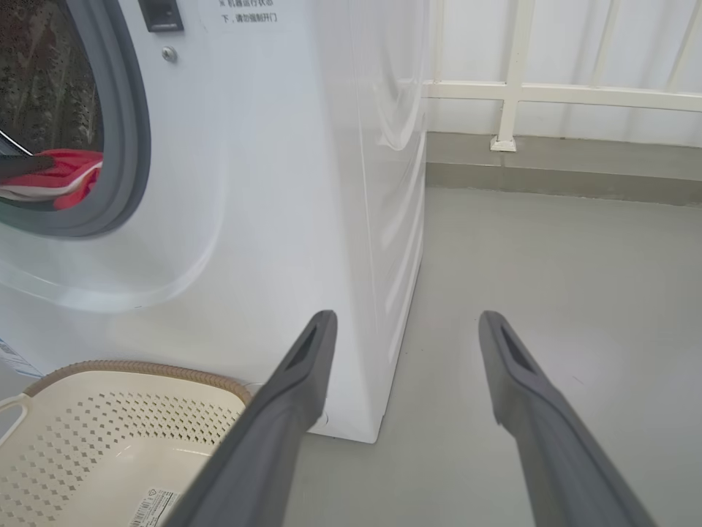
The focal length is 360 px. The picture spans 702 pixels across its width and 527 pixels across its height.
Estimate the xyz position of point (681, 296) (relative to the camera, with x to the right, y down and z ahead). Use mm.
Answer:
(581, 58, 555)

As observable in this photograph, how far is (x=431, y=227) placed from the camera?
78.9 centimetres

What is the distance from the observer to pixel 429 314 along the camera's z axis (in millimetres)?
598

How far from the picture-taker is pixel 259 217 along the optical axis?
0.239 meters

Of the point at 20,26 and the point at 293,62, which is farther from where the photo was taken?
the point at 20,26

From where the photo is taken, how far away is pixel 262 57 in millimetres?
174

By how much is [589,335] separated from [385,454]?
0.364 m

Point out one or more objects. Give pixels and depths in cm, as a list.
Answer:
- basket (74, 431): 44.3 cm
- grey floor (624, 329): 52.2 cm
- clothes (68, 173): 36.1 cm
- white railing (586, 95): 77.3 cm

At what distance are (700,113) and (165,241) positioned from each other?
43.82 inches

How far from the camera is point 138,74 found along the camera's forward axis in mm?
222

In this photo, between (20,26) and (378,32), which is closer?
(378,32)

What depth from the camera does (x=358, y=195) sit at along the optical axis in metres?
0.238

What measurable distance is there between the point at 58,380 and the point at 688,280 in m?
0.962

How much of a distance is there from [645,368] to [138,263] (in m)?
0.645

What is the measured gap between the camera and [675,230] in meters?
0.690

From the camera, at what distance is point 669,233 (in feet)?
2.248

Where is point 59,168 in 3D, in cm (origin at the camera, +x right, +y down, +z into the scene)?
(-28.1, -9.2, 36.9)

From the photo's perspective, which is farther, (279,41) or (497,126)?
(497,126)
